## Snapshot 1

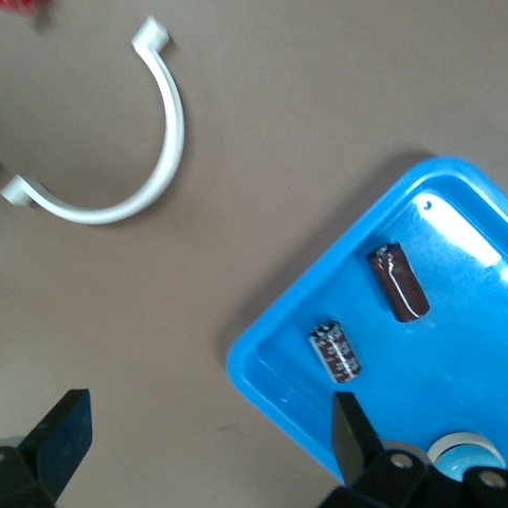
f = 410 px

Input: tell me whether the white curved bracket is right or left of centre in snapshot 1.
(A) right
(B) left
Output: B
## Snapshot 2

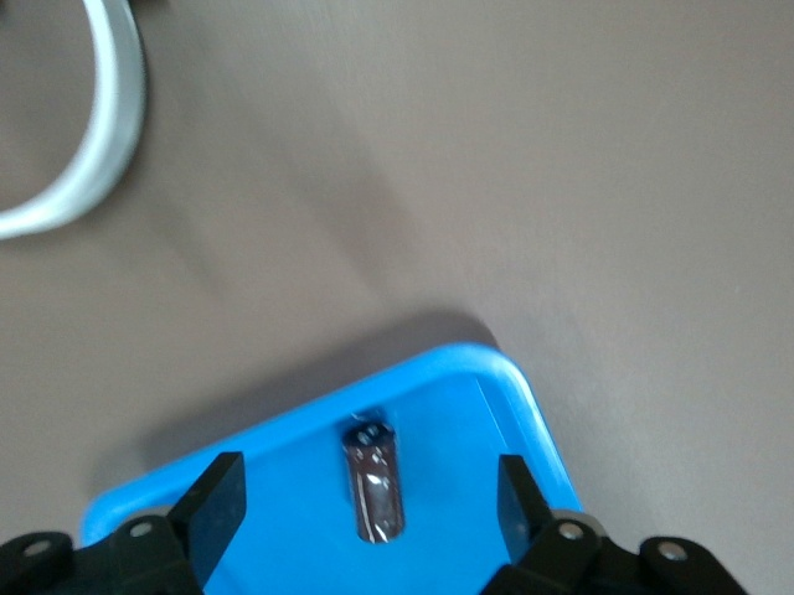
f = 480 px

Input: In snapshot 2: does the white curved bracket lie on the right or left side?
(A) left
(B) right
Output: A
